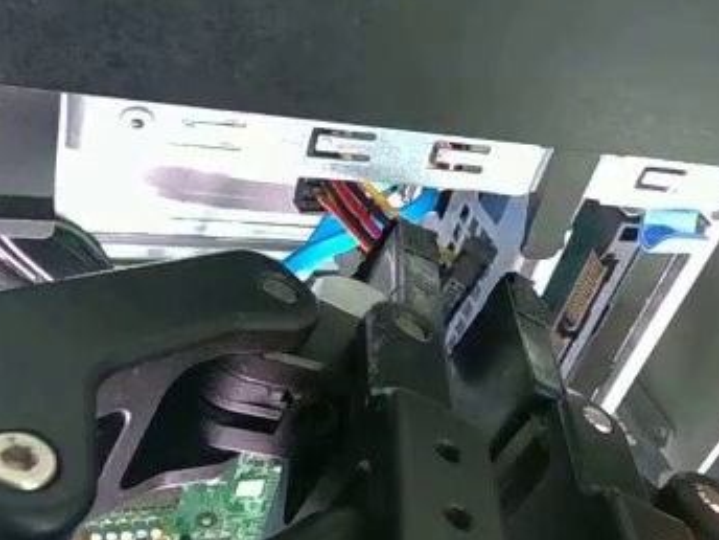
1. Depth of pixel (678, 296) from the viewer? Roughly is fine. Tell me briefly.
It's 21 centimeters away.
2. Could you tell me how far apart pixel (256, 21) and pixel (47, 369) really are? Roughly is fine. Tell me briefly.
~6 centimeters
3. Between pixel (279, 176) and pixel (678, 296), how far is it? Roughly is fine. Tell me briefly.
12 centimeters
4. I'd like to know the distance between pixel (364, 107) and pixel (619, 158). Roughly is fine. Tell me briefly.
I'd say 6 centimeters.
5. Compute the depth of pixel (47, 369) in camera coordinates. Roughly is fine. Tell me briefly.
8 centimeters or so.
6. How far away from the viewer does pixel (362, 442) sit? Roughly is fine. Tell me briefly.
10 centimeters or so.
